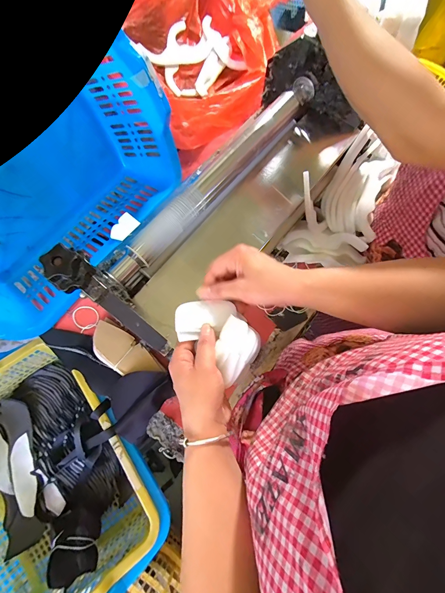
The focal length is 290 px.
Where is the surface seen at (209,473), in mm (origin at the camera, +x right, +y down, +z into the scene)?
(-13, 174, 279)

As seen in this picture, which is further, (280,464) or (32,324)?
(32,324)

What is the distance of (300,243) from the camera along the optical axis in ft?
1.954

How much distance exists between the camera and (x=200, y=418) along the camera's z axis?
29.0cm

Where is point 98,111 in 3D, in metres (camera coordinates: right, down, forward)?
(-0.268, -0.402, 0.617)

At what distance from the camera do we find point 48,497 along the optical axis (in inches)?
25.00

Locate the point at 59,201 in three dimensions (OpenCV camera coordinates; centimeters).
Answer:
(-36.4, -21.2, 63.8)

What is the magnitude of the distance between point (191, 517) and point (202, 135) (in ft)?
2.275

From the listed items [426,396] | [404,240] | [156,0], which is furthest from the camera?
[156,0]

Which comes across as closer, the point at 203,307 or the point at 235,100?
the point at 203,307

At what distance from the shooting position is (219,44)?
701 mm

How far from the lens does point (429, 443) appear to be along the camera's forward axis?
15.8 cm

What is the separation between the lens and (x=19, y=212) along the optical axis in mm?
587

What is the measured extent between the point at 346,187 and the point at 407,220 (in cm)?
13.1

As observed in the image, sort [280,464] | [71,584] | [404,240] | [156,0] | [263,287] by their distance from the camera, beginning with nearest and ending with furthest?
[280,464] → [263,287] → [404,240] → [71,584] → [156,0]

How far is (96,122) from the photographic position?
63.0 centimetres

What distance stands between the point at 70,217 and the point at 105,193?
10.4cm

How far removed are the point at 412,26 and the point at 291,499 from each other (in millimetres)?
762

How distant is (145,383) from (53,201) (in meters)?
0.445

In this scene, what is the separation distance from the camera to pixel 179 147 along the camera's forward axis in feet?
2.134

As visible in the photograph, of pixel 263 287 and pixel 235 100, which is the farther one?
pixel 235 100

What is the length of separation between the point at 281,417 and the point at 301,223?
1.273ft

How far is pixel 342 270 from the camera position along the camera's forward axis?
1.019ft
